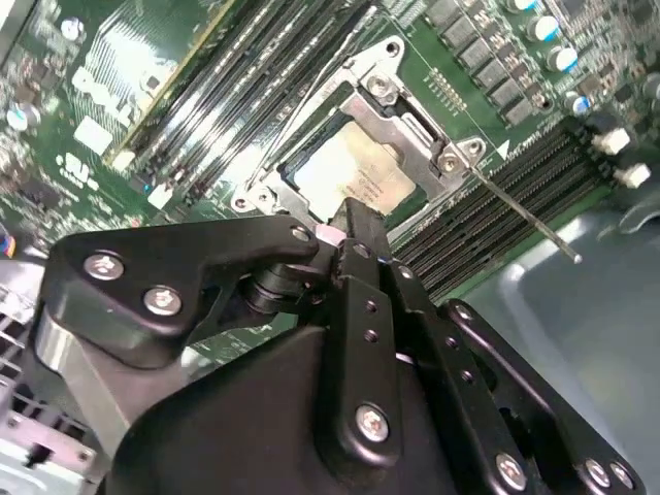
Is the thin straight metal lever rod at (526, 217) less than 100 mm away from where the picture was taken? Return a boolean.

false

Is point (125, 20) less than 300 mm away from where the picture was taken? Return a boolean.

true

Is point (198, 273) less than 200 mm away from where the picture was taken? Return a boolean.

true

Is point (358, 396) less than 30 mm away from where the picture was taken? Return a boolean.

false

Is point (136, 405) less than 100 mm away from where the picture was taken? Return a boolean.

true

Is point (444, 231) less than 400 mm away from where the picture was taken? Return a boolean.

true

